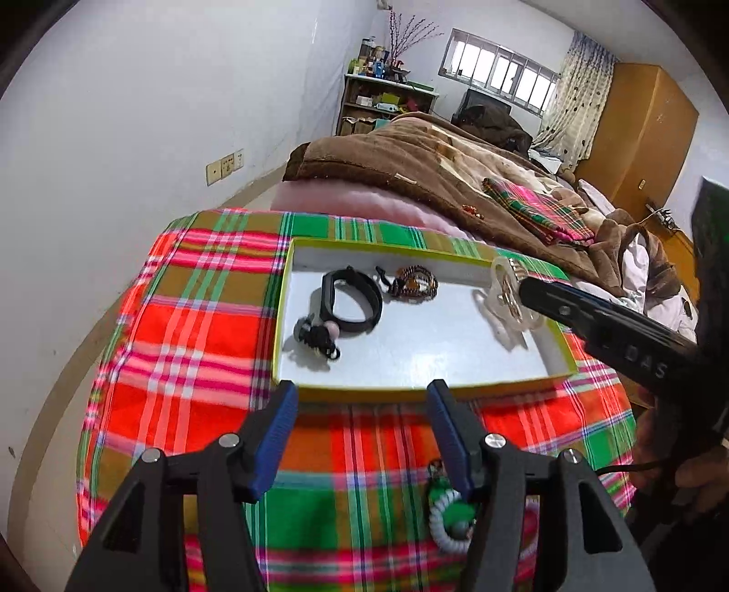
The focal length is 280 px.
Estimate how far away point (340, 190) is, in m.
0.447
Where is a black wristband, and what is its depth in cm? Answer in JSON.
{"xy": [355, 278], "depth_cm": 25.9}
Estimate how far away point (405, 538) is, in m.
0.136
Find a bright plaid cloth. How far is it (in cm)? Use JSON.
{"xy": [547, 218], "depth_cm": 57.3}
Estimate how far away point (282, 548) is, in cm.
12.0
